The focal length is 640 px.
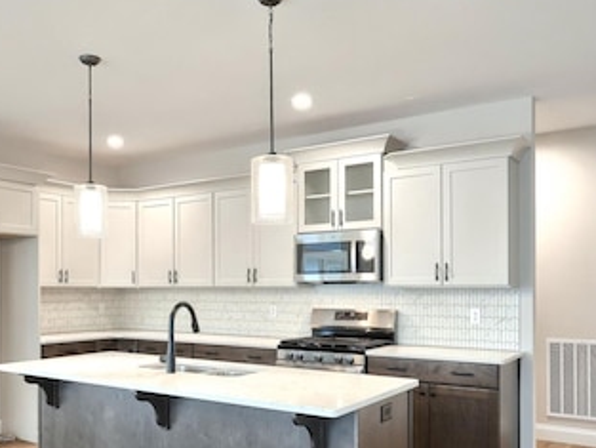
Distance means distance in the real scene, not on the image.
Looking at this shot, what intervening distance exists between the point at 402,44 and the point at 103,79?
1850 millimetres

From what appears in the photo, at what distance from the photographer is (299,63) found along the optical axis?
12.9 ft

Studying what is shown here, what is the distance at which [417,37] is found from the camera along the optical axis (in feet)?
11.8

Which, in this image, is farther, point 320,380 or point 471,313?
point 471,313

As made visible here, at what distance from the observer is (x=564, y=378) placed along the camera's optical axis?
5495 mm

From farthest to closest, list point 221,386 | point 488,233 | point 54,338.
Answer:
point 54,338
point 488,233
point 221,386

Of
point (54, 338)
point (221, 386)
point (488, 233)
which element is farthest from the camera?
point (54, 338)

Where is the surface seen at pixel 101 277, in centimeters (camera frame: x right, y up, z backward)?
(-189, -51, -594)

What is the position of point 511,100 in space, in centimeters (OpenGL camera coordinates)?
(146, 84, -475)

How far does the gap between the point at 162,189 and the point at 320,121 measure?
180 centimetres

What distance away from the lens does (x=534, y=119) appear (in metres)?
4.80

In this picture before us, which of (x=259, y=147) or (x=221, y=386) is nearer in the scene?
(x=221, y=386)

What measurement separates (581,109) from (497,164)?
0.98 m

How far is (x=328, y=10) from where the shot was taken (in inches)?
126

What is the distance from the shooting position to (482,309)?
15.8 ft

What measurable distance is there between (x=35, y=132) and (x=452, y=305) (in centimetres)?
371

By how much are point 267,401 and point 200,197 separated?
11.9ft

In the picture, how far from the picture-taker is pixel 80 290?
6.15m

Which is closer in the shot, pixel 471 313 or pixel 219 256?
pixel 471 313

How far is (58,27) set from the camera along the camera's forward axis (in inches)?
129

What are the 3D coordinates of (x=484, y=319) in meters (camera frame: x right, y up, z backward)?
(1.36, -0.72, -4.81)

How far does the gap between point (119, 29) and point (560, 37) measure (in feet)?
7.56

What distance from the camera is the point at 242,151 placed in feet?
19.9
